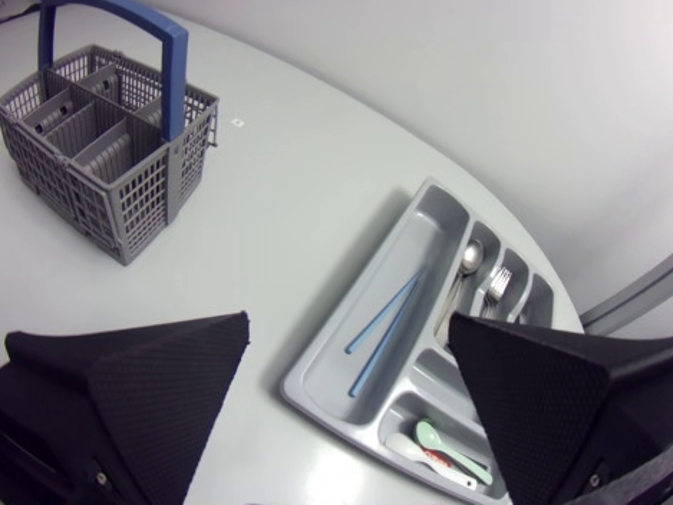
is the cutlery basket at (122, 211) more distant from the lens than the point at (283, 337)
no
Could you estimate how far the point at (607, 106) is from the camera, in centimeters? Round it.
43 cm
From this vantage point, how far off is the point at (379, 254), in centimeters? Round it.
34 cm
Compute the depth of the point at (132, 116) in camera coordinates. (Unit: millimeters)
238 mm
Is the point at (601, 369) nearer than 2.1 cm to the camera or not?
no
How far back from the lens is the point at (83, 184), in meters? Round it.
0.19 m
